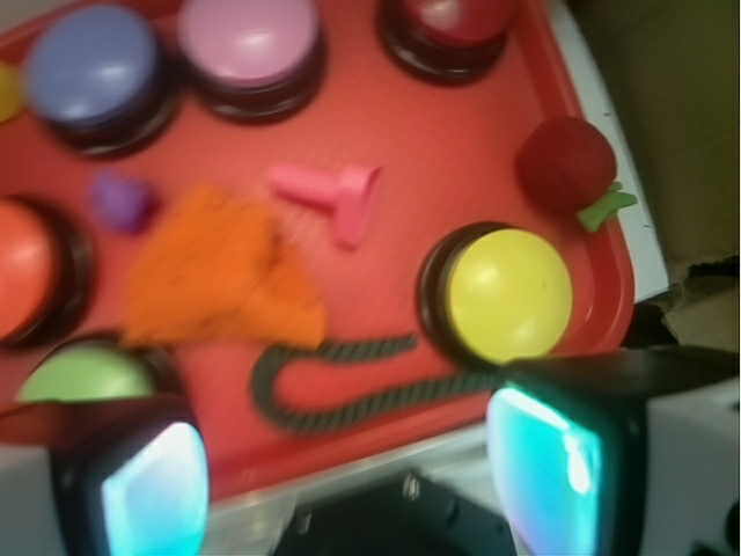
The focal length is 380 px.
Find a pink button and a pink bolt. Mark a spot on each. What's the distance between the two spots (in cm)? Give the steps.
Pink button: pixel (246, 43), depth: about 20.0 cm
Pink bolt: pixel (345, 191), depth: about 20.2 cm
Offset in the image plane: about 9.8 cm
Depth offset = 20.2 - 20.0 = 0.2 cm
Total distance = sqrt(offset in the image plane^2 + depth offset^2) = sqrt(9.8^2 + 0.2^2) = 9.8 cm
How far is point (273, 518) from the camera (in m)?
0.206
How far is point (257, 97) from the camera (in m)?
0.214
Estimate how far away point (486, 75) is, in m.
0.247
